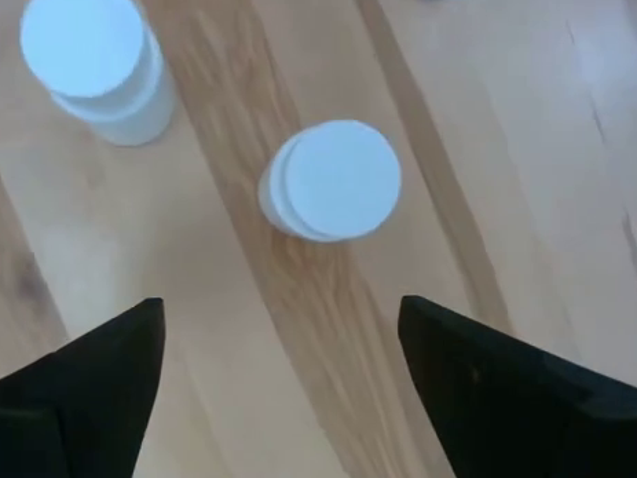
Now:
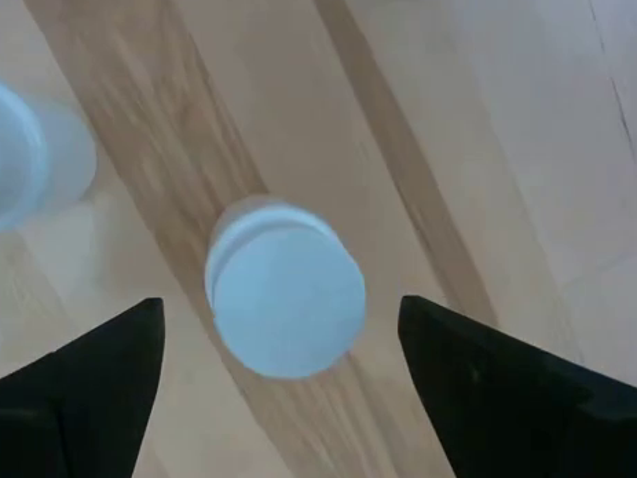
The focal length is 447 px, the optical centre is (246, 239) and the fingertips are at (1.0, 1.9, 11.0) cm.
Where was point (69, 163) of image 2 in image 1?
[165, 92]
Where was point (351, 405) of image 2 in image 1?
[365, 339]
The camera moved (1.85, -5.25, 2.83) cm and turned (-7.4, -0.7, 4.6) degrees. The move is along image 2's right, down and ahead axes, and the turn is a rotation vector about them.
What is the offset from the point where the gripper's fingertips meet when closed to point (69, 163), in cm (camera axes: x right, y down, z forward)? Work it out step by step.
In image 1: (165, 92)
Lens distortion: small
Corrected for the turn = (165, 92) rotated by (7.4, 0.7, -4.6) degrees = (152, 33)
Shift in y = 33 - 163 = -130 px
Pixels from centre = 33 - 239 = -206 px
Depth = (focal length * move down - pixels from centre * move ahead) / shift = (447 * (-5.25) - (-206) * 2.83) / (-130) = (-2346.75 - (-582.98)) / (-130) = -1763.77 / (-130) = 13.6 cm
Right of the camera = (x - centre x) * depth / focal length = (69 - 246) * 13.6 / 447 = -5.4 cm
Down from the camera = (y - centre y) * depth / focal length = (163 - 239) * 13.6 / 447 = -2.3 cm
Offset = (right, down, depth) - fingertips = (-5.4, -2.3, 13.6) - (1.0, 1.9, 11.0) = (-6.4, -4.2, 2.6) cm
Would closing now pinch that exact spot? no
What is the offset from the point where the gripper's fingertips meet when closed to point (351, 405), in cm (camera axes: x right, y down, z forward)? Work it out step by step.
In image 1: (365, 339)
Lens distortion: small
Corrected for the turn = (365, 339) rotated by (7.4, 0.7, -4.6) degrees = (374, 270)
Shift in y = 270 - 405 = -135 px
Pixels from centre = 270 - 239 = 31 px
Depth = (focal length * move down - pixels from centre * move ahead) / shift = (447 * (-5.25) - 31 * 2.83) / (-135) = (-2346.75 - 87.73) / (-135) = -2434.48 / (-135) = 18.0 cm
Right of the camera = (x - centre x) * depth / focal length = (351 - 246) * 18.0 / 447 = 4.2 cm
Down from the camera = (y - centre y) * depth / focal length = (405 - 239) * 18.0 / 447 = 6.7 cm
Offset = (right, down, depth) - fingertips = (4.2, 6.7, 18.0) - (1.0, 1.9, 11.0) = (3.2, 4.8, 7.0) cm
Would closing now pinch that exact spot? no
